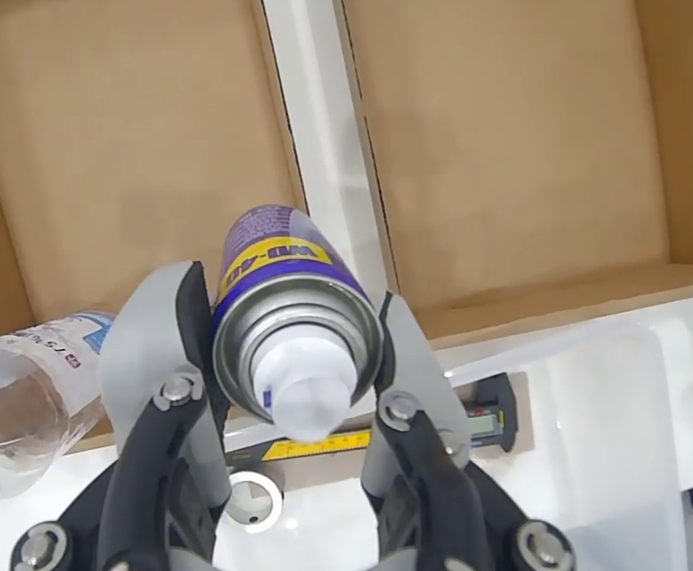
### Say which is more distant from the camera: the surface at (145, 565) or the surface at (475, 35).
The surface at (475, 35).

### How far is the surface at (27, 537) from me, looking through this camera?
About 6.4 cm.

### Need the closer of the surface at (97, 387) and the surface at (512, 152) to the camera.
The surface at (97, 387).

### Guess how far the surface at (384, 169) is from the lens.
About 29.7 cm.

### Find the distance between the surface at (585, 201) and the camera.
About 31.1 cm.

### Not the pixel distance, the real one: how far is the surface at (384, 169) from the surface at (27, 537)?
About 27.5 cm.

